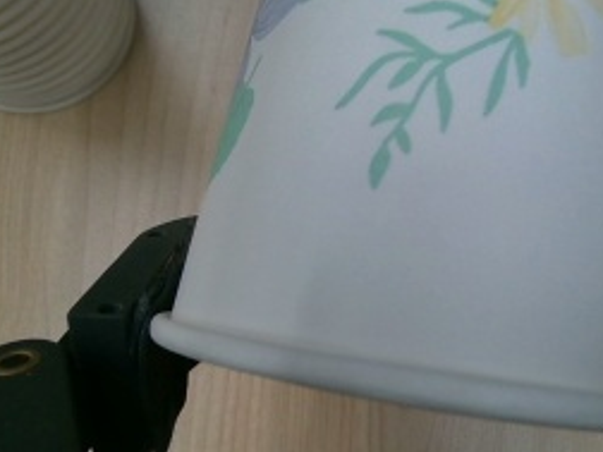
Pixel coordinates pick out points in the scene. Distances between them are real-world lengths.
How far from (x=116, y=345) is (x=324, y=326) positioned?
30 mm

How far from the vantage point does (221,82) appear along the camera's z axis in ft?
0.61

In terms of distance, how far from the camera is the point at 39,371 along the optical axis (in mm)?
63

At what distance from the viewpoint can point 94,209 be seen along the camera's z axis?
18.0 cm

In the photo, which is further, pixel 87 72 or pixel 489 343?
pixel 87 72

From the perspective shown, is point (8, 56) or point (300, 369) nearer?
point (300, 369)

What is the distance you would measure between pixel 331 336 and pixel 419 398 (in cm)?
1.1

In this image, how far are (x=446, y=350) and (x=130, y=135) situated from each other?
0.16 m

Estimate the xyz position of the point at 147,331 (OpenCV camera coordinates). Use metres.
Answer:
(-0.021, 0.014, 0.071)

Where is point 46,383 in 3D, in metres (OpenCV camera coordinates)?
(-0.030, 0.019, 0.061)

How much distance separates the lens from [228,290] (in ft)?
0.21

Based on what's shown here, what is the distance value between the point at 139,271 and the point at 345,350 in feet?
0.12

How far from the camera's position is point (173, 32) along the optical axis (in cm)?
18.7

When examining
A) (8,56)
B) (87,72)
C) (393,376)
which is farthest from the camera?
(87,72)

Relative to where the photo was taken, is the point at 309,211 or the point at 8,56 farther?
the point at 8,56

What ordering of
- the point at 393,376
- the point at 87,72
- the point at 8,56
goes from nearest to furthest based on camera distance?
the point at 393,376 < the point at 8,56 < the point at 87,72

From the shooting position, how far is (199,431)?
6.80 inches

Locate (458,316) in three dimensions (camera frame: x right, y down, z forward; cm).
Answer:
(1.7, 1.0, 5.4)

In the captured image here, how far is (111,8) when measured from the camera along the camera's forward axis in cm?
16.6

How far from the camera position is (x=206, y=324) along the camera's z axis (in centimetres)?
6.6

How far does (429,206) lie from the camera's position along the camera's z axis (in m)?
0.06

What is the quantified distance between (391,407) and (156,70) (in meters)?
0.14

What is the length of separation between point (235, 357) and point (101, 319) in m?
0.02
